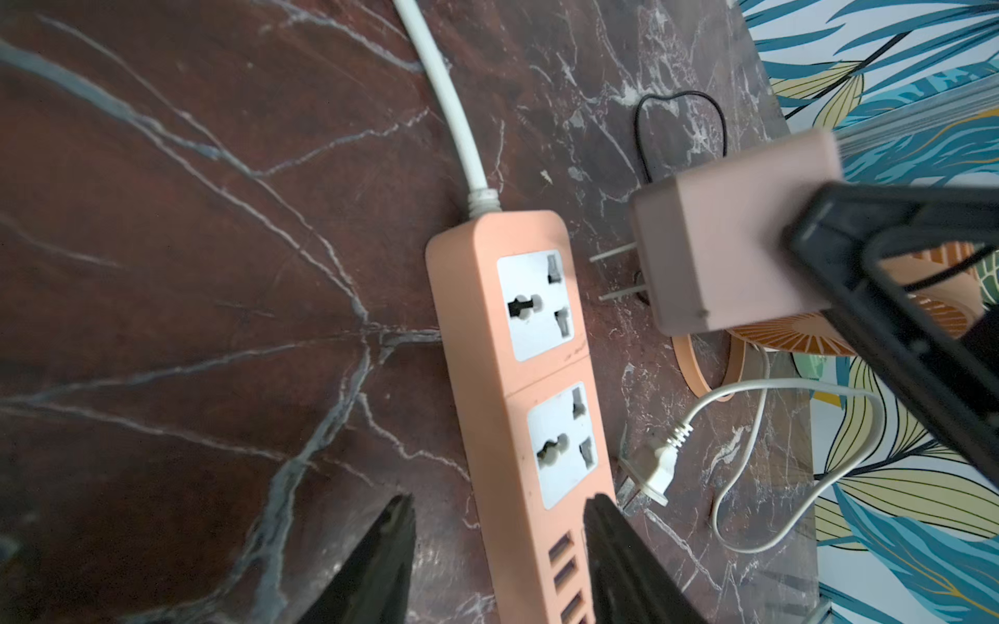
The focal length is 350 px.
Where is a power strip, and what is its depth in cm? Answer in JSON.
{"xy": [504, 289], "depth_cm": 11.6}
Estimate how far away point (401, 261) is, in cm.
12.6
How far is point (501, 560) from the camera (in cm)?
13.0
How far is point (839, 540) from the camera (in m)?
0.546
